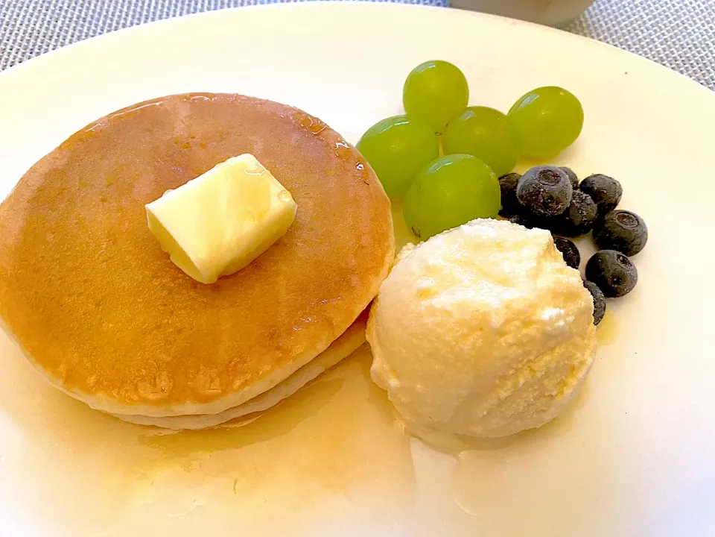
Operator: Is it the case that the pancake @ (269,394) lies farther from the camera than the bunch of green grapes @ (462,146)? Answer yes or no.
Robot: no
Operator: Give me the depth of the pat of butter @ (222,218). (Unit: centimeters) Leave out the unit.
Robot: 17.8
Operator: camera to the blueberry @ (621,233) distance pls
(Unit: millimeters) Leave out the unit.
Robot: 209
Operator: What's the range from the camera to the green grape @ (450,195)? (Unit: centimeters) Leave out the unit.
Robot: 20.0
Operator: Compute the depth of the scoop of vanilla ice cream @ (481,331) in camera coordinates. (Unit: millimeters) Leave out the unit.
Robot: 172
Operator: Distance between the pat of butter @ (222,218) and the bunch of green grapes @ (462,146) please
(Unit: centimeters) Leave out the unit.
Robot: 7.9
